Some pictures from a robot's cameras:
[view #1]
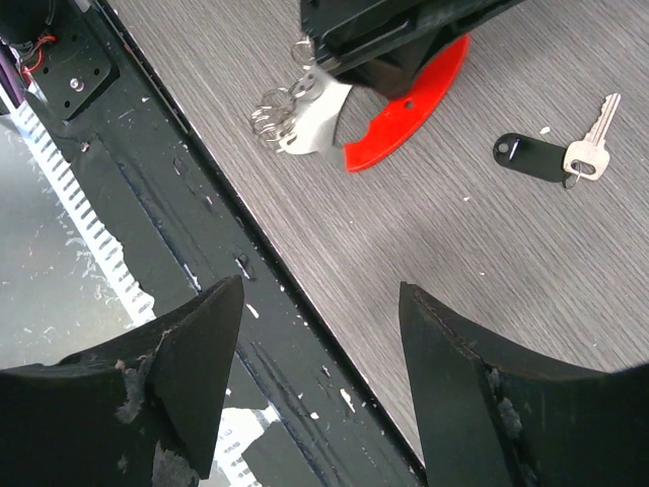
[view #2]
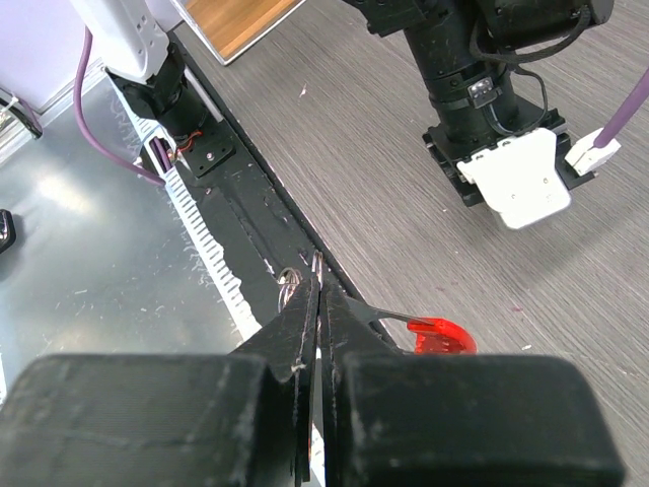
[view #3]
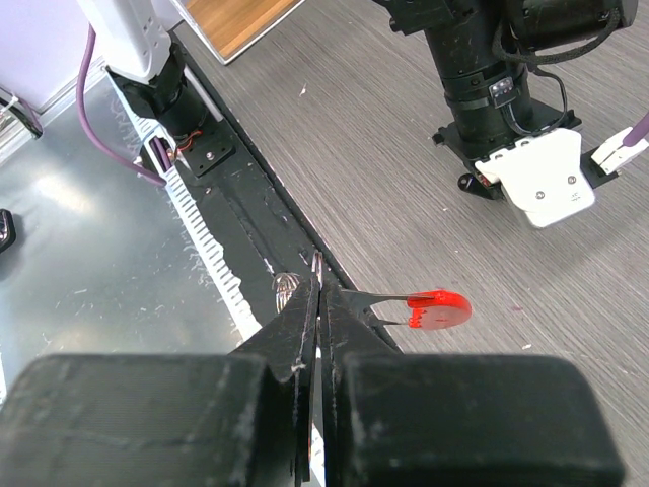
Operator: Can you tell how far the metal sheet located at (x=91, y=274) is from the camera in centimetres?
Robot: 56.2
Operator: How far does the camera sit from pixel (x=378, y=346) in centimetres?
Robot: 8.7
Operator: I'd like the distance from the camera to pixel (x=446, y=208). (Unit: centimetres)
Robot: 43.0
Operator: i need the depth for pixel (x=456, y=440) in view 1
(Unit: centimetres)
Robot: 8.5
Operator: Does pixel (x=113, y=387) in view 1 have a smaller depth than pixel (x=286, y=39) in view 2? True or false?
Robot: true
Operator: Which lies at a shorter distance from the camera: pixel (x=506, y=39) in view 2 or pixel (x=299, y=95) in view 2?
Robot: pixel (x=506, y=39) in view 2
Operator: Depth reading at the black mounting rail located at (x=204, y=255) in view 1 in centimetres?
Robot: 31.0
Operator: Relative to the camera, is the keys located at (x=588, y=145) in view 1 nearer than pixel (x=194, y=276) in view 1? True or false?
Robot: true
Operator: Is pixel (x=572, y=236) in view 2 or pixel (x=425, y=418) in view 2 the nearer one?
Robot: pixel (x=425, y=418) in view 2
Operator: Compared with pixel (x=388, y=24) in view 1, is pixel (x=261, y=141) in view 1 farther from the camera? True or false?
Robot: true
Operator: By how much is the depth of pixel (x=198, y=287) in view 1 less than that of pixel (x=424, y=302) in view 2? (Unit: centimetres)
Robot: 9.4
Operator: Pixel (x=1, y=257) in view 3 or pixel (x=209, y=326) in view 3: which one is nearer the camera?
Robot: pixel (x=209, y=326) in view 3
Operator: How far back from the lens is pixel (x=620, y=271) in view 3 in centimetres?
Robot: 35.7
